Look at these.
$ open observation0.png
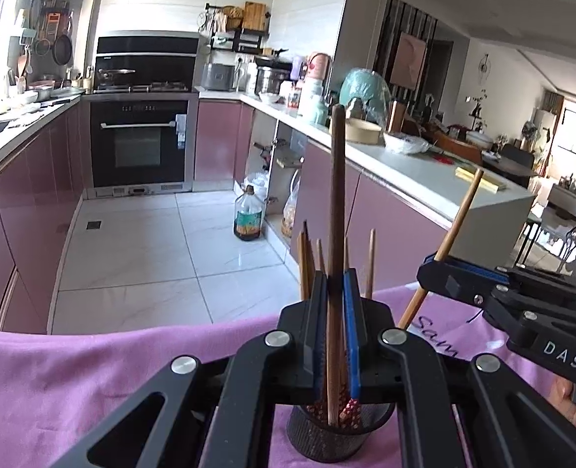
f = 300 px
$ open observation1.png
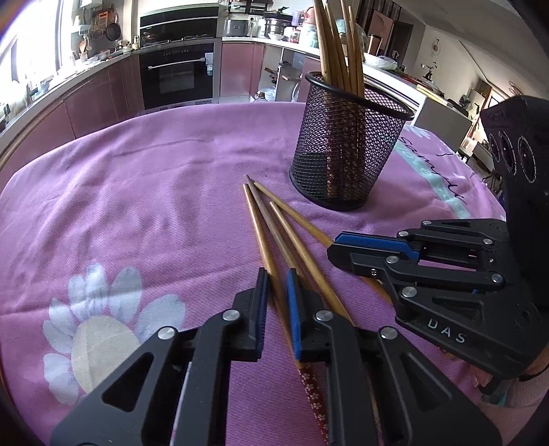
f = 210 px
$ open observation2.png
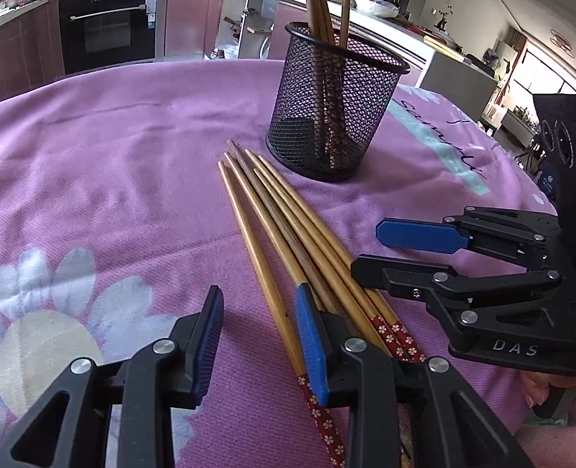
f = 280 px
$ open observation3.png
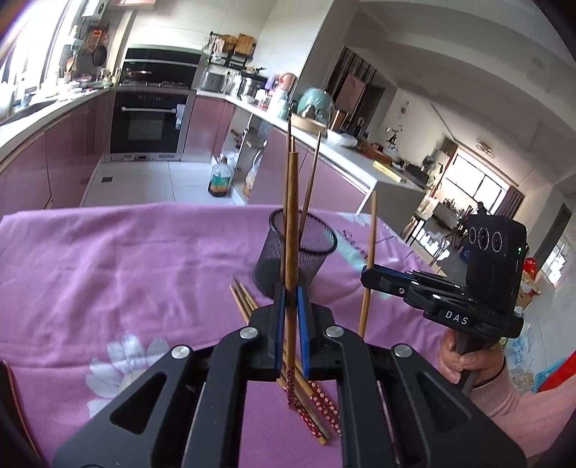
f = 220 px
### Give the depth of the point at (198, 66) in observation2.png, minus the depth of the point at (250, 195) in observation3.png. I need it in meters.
-1.31

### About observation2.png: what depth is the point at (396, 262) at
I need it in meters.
0.13

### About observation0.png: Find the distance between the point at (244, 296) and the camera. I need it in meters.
1.45

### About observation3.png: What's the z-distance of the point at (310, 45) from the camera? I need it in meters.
1.30

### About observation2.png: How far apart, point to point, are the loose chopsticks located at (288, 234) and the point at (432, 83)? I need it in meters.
0.73

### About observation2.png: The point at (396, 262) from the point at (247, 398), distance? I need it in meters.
0.09

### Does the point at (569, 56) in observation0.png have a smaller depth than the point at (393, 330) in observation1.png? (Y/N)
N

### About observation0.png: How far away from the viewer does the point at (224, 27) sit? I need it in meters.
2.11

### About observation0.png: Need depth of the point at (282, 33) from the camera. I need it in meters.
2.06

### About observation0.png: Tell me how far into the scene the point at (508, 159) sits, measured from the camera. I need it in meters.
1.98

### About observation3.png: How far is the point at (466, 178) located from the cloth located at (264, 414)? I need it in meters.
6.81

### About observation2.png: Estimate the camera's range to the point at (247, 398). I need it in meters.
0.10

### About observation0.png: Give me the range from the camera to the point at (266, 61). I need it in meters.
1.78

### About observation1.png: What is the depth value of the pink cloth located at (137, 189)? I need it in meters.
0.15

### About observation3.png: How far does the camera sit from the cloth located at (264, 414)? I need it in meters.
0.15

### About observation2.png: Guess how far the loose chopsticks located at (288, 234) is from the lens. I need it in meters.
0.16

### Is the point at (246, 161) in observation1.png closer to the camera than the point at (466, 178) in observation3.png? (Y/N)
Y

